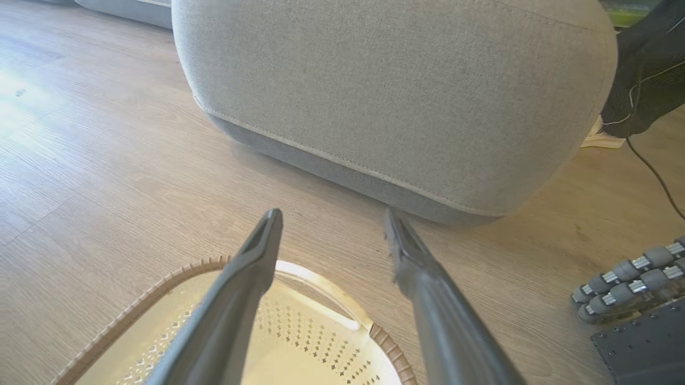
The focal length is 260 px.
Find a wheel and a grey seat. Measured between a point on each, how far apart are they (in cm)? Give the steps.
Wheel: at (626, 272), depth ~ 27.5 cm
Grey seat: at (401, 96), depth ~ 28.7 cm
Offset across the image ~ 32.3 cm
Depth offset = 28.7 - 27.5 = 1.2 cm
Total distance = sqrt(offset across the image**2 + depth offset**2) = sqrt(32.3**2 + 1.2**2) = 32.3 cm
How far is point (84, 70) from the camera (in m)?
0.711
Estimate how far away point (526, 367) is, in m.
0.324
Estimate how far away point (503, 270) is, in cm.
42.4
